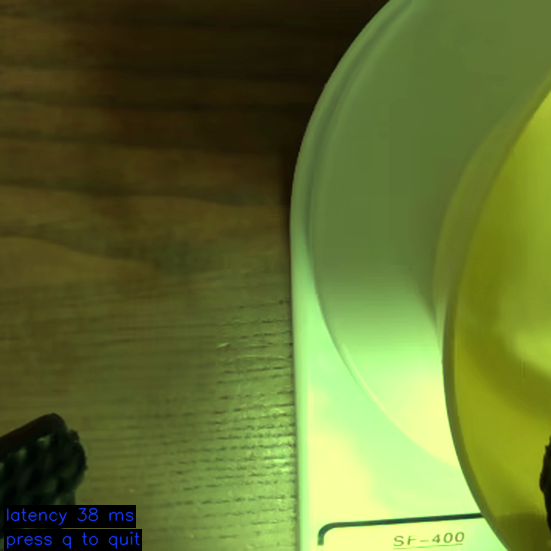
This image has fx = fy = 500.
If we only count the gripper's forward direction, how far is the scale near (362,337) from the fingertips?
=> 32 millimeters
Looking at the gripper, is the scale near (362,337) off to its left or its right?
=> right
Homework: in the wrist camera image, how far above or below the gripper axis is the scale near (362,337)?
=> 5 millimeters up
